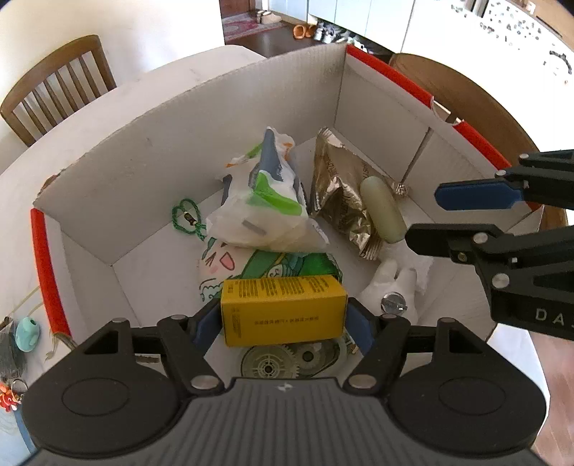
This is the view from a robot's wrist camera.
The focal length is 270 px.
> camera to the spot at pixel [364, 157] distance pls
~246mm
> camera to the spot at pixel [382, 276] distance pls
~172mm
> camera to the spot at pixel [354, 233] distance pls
~187mm
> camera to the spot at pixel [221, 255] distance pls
~163mm
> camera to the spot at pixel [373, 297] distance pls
~166mm
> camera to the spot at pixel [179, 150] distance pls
~169mm
